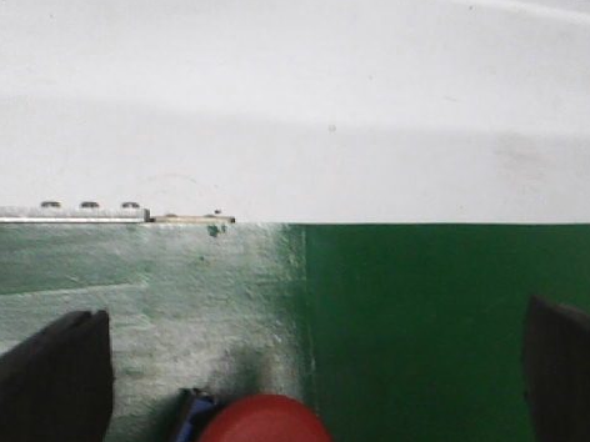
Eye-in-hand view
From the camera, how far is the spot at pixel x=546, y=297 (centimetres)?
around 27.7 cm

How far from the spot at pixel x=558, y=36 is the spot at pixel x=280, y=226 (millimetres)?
around 280 mm

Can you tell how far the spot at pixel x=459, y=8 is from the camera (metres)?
around 0.394 m

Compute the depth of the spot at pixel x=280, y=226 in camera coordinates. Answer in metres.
around 0.248 m

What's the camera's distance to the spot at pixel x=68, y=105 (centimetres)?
around 30.3 cm

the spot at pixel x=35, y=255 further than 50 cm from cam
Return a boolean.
false

